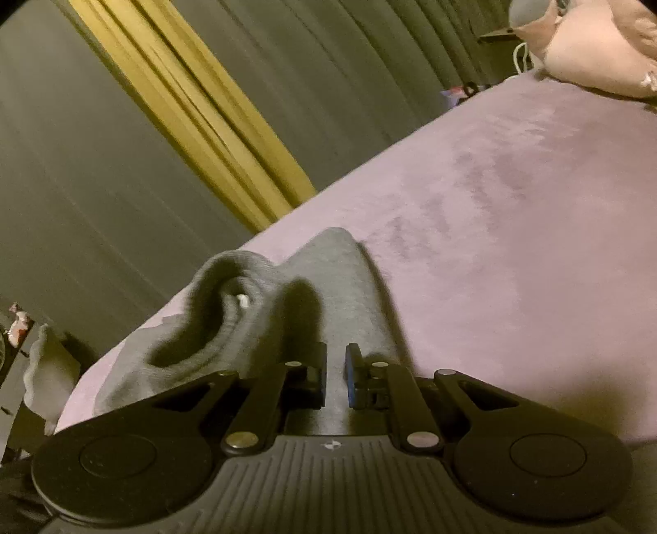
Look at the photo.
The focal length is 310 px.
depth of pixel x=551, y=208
18.9 cm
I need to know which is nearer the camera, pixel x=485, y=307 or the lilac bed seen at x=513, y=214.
pixel x=485, y=307
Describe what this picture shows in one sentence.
A black two-fingered gripper is in front of a crumpled grey garment lying on a pinkish-lilac bed, with grey and yellow curtains behind it.
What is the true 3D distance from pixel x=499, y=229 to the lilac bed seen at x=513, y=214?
2.0 cm
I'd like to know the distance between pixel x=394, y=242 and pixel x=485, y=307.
11.2 cm
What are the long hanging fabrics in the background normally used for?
Covering windows and blocking light
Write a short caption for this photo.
A robot gripper reaches toward a grey piece of clothing on a bed.
